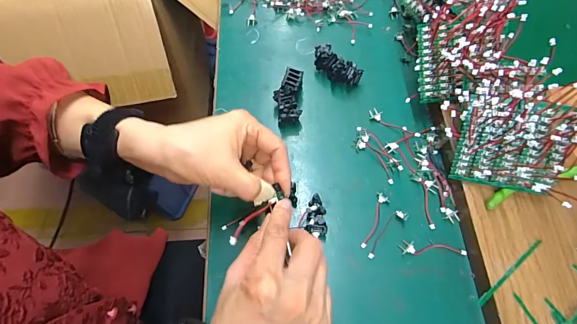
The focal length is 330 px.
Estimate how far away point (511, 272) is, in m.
0.289
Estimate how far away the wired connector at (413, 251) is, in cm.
32.3
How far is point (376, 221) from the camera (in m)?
0.336
